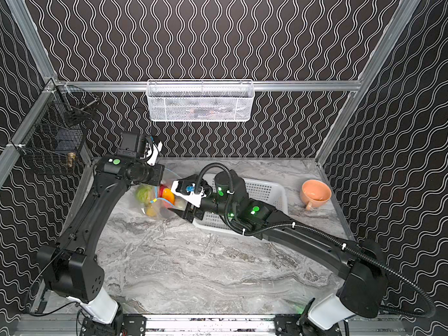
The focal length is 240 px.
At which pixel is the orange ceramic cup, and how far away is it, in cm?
(313, 193), 106.5 cm
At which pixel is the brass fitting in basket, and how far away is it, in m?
(71, 155), 0.829 m
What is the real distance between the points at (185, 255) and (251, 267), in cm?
24.7
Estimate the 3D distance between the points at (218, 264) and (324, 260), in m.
0.418
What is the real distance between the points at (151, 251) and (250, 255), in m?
0.378
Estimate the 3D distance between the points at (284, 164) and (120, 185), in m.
0.918
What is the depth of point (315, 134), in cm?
115.7
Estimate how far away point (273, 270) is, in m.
0.882
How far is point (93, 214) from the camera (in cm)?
48.1
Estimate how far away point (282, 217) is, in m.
0.544
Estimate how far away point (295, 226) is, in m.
0.511
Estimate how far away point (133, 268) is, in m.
0.886
